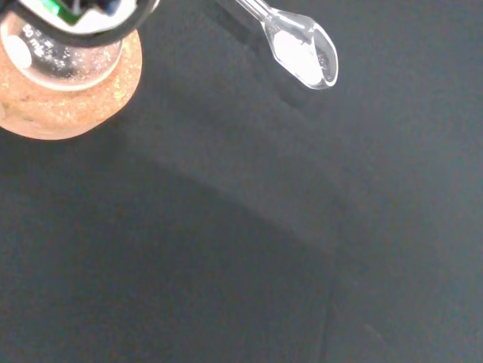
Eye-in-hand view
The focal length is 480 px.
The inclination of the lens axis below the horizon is 50 deg.
